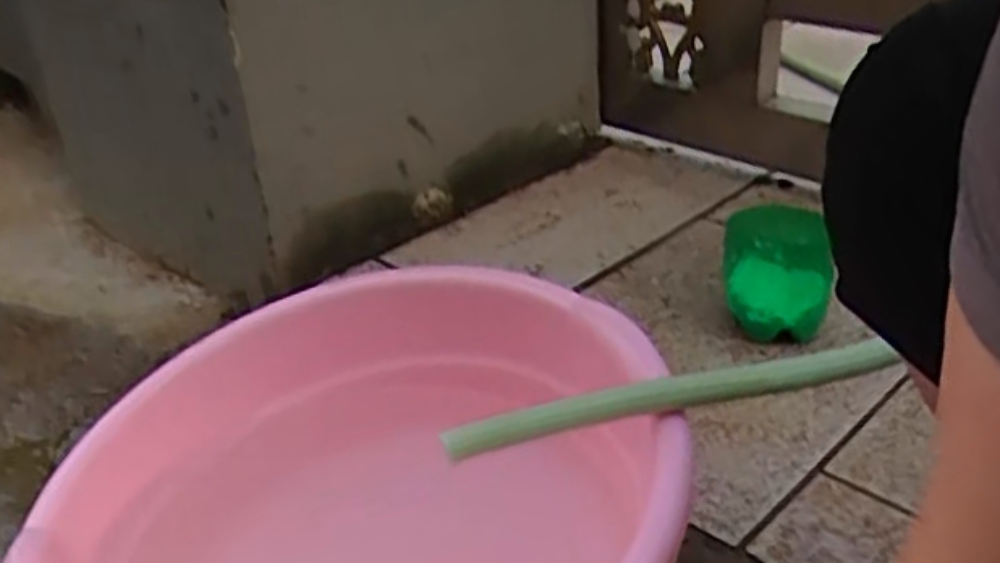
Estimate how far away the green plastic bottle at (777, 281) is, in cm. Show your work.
Opposite edges: (771, 203), (771, 342)
Actual span ≈ 12.4 cm
Span in pixels = 342 - 203 = 139 px
Focal length ≈ 970 px
Distance = focal length · actual span / span in pixels = 970 · 12.4 / 139 = 86.5 cm
